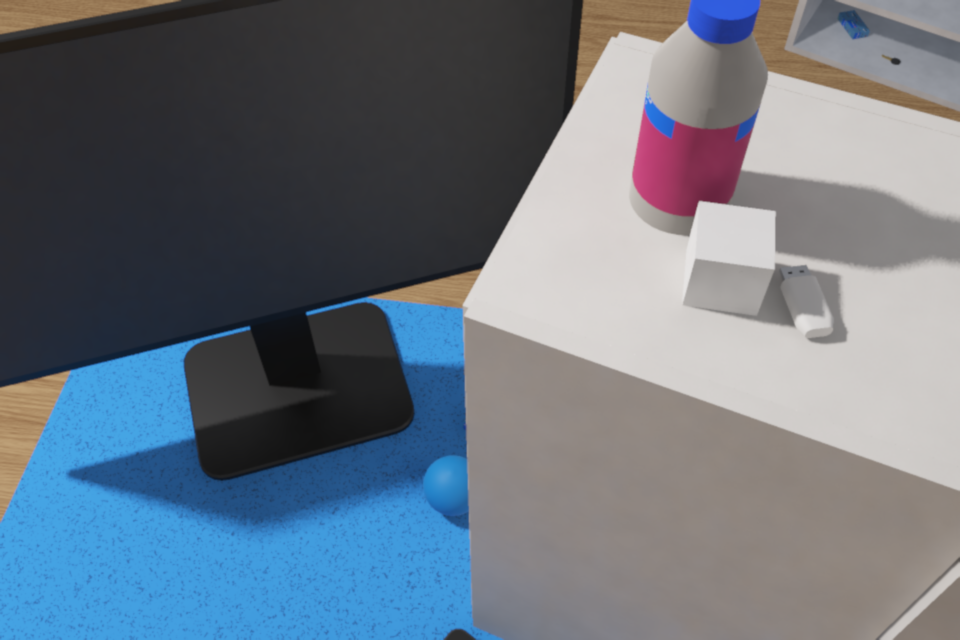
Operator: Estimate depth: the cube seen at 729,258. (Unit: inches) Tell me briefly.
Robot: The cube seen at 729,258 sits 18.3 in from the camera.
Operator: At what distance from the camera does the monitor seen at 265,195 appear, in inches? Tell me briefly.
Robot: The distance between the lens and the monitor seen at 265,195 is 30.9 in.
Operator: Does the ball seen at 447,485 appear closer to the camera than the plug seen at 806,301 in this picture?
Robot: no
